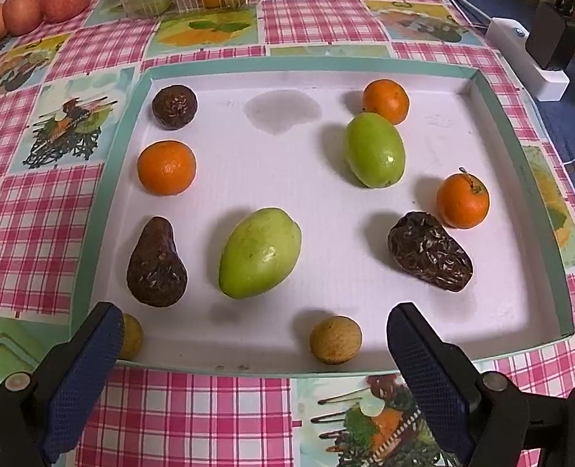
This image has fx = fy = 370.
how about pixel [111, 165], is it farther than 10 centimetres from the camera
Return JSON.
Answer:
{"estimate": true}
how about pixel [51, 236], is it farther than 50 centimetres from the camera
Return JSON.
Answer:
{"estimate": false}
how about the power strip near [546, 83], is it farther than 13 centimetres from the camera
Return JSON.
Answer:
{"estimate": true}
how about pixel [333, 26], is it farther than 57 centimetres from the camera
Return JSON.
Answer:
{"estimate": false}
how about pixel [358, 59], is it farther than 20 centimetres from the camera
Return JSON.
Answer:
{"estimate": true}
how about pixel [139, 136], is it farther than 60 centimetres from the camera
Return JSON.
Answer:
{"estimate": false}
